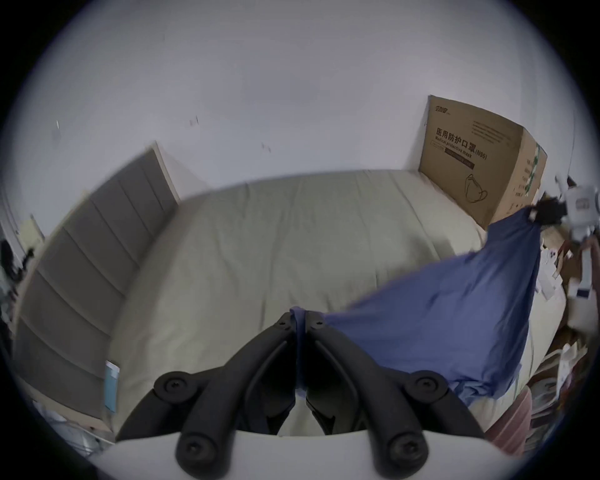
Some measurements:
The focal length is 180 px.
- dist the surface at (343, 175) to the surface at (385, 139) (inches): 13.1
- the surface at (242, 158) observed depth (inches): 31.9
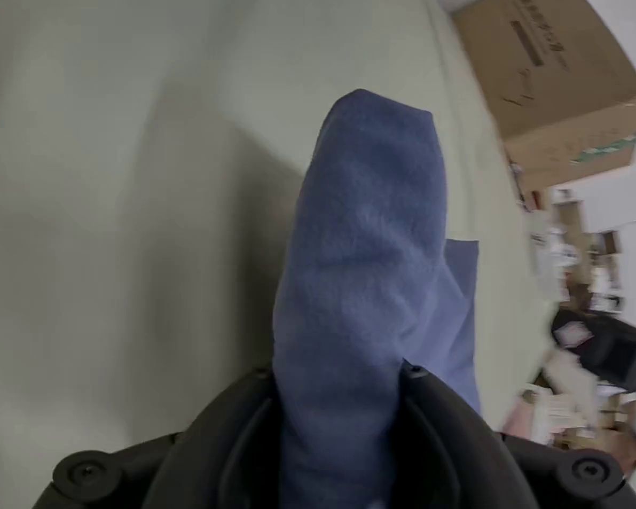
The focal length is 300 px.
- dist the surface at (362, 41) to the surface at (491, 374) (inches): 15.4
- the surface at (362, 41) observed depth (inches): 9.0
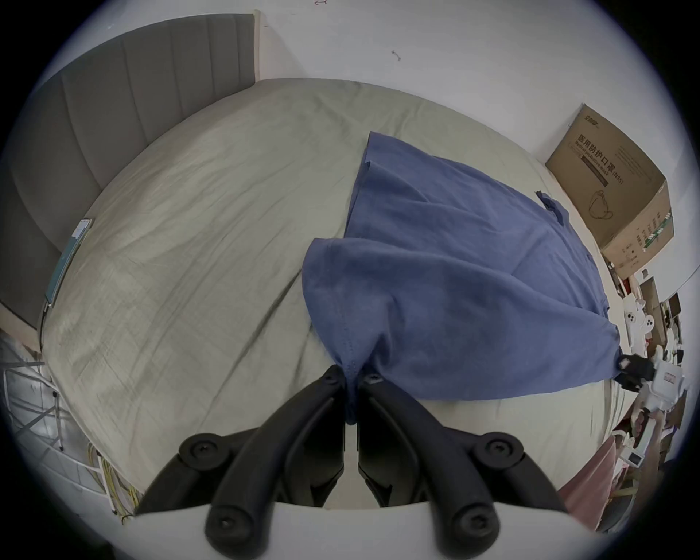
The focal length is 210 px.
- dist the surface at (440, 403) to the surface at (365, 336) (inches): 3.2
- the surface at (374, 175) observed depth (inches): 8.5
